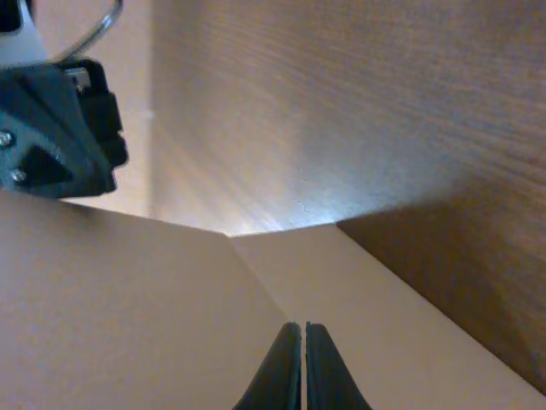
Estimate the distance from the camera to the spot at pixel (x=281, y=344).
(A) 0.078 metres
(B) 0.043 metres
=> (A) 0.078 metres
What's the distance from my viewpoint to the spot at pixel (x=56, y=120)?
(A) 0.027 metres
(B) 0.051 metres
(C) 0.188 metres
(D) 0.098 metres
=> (C) 0.188 metres
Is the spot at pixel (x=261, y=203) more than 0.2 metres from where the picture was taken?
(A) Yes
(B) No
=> (A) Yes
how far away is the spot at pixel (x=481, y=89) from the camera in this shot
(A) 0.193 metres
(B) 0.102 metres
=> (A) 0.193 metres
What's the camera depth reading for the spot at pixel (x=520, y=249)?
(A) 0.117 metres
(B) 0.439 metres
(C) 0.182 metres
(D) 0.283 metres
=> (C) 0.182 metres
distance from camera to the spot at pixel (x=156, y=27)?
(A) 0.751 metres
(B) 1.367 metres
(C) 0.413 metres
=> (A) 0.751 metres
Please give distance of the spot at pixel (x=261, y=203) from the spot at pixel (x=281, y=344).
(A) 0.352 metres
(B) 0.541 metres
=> (A) 0.352 metres
